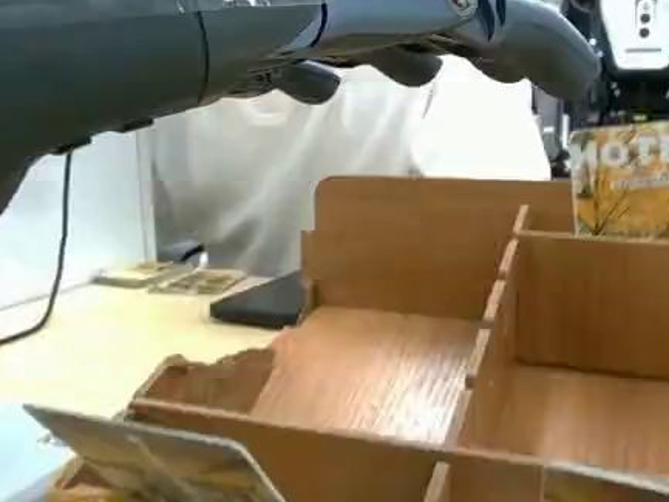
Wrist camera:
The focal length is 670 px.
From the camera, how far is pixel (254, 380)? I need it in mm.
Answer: Approx. 265 millimetres
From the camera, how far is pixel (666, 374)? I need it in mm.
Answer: Approx. 237 millimetres
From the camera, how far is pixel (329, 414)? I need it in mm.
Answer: Approx. 251 millimetres
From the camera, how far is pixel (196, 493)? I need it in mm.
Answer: Approx. 163 millimetres
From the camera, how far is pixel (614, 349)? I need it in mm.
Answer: Approx. 243 millimetres
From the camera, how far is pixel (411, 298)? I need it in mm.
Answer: Approx. 299 millimetres
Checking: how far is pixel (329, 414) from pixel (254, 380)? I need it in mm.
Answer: Approx. 34 millimetres
